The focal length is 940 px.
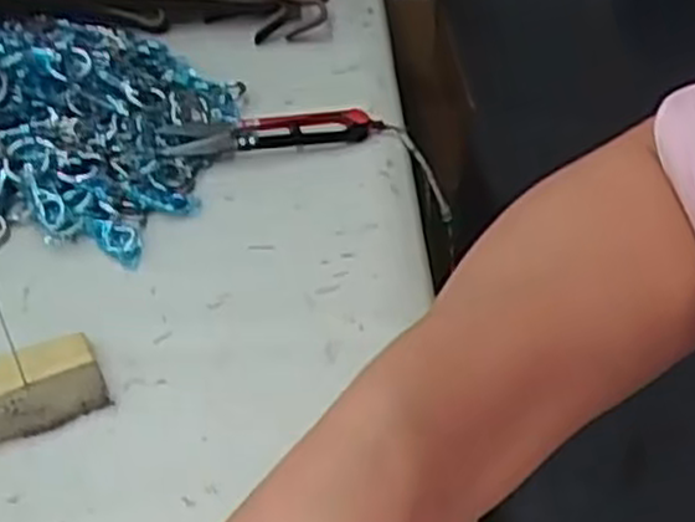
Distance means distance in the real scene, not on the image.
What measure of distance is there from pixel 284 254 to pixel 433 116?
3.447 feet

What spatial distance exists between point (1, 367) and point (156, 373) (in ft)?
0.185

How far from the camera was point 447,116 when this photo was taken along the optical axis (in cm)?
146.2

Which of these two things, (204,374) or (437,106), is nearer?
(204,374)

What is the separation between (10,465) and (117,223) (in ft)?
0.426

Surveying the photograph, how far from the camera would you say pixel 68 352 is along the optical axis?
35.6 centimetres

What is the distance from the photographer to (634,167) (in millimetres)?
351

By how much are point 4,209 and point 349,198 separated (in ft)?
0.523

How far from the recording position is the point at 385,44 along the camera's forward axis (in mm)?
572

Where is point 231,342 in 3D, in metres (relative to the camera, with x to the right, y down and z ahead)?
(-0.046, 0.032, 0.370)

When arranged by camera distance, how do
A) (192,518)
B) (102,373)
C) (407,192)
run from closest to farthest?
(192,518)
(102,373)
(407,192)

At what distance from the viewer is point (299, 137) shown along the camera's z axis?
47.1 centimetres

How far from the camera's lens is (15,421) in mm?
335

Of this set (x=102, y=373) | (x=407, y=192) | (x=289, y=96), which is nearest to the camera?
(x=102, y=373)

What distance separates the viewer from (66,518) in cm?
30.7

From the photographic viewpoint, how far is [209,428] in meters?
0.335

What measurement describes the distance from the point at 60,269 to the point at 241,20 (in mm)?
237

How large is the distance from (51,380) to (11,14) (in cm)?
32.2

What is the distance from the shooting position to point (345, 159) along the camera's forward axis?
46.9 centimetres

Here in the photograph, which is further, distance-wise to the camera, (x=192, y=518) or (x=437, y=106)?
(x=437, y=106)

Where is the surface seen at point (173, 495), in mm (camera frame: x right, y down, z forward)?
(-58, 78, 313)

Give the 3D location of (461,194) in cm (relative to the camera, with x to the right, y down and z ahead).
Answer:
(19.4, -11.3, 161.7)

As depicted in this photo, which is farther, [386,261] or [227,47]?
[227,47]
